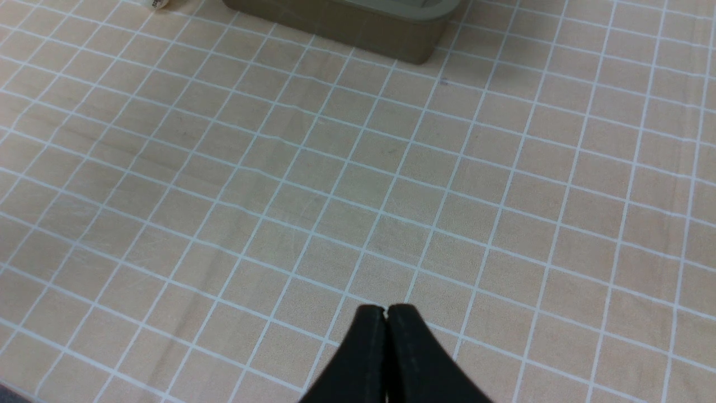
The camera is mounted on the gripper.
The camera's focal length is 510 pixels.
Prompt: From where this photo was taken, how far away is the surface at <42, 268> in centimetres? Leave out the unit.
Response: 44.1

Prompt: Which is the closer of the two, the surface at <594, 315> or the surface at <208, 80>?
Response: surface at <594, 315>

Prompt: In this picture, how far from the camera is the surface at <14, 237> in centimetres? Leave out the unit.
Response: 45.9

Prompt: How much distance separates the camera from the surface at <487, 55> in centimetres? Leave out the unit.
Response: 51.8

Prompt: From the camera, how far is the surface at <456, 271> in centimetres? Leave out the unit.
Response: 41.2

Prompt: depth of the surface at <225, 245>
Use centimetres. Leave out the unit.
Response: 43.8

